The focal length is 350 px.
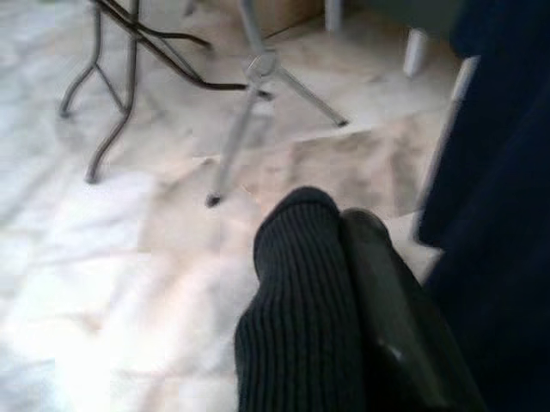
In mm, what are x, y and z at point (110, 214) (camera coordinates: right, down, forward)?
(-431, 33, 920)

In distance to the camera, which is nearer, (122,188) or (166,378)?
(166,378)

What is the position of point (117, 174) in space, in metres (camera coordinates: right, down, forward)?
(-0.449, -0.079, 1.003)

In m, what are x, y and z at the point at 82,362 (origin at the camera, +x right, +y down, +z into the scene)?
(-0.391, 0.330, 0.712)

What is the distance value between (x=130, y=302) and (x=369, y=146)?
70.4cm

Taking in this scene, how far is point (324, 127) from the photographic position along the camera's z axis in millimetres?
996

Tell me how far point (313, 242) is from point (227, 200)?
2.723ft

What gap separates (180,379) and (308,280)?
2.301 feet

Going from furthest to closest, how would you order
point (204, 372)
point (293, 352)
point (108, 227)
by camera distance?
point (108, 227) → point (204, 372) → point (293, 352)

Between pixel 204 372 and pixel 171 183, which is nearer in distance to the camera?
pixel 204 372

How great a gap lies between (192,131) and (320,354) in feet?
3.499

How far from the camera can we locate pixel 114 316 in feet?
2.487

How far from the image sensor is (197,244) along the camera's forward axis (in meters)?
0.828

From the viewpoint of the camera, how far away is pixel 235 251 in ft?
2.630

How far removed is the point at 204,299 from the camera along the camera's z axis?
74.6 cm

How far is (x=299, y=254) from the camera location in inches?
2.64

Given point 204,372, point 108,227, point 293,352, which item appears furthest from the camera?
point 108,227

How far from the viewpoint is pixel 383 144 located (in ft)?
3.042

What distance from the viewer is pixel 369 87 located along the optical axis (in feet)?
3.520

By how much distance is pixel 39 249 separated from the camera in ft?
2.924

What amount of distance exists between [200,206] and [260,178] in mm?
172

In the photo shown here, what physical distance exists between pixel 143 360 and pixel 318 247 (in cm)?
74.4

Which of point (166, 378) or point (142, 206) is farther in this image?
point (142, 206)
